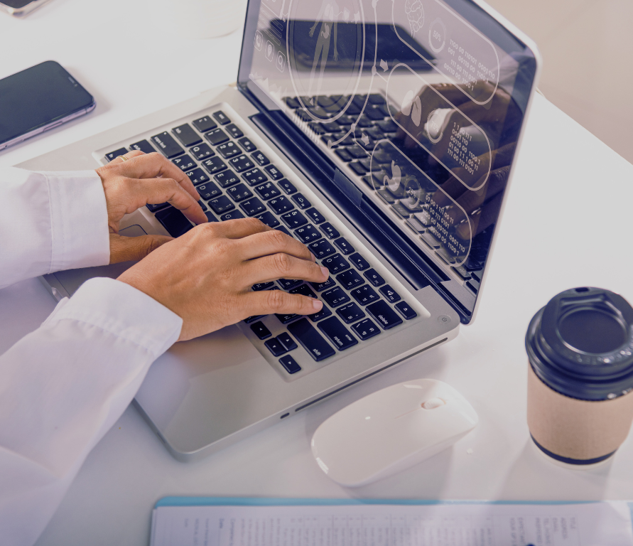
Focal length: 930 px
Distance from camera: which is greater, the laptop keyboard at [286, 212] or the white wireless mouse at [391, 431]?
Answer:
That would be the laptop keyboard.
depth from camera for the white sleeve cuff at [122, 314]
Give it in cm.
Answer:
The camera is 63.5 centimeters from the white sleeve cuff at [122, 314].
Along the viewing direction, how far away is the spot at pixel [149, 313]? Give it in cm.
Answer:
Its depth is about 64.2 centimeters.
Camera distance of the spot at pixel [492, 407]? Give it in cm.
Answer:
I'd estimate 66.3 centimeters.
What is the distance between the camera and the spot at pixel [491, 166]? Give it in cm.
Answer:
Somewhere near 61.5 centimeters.
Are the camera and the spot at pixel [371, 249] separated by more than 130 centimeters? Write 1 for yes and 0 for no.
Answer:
0
